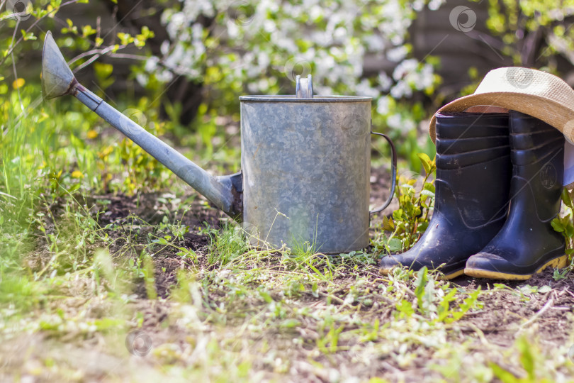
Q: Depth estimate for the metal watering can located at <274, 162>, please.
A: 4ft
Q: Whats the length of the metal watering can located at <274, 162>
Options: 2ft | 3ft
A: 2ft
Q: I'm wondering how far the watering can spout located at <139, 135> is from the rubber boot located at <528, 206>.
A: 2ft
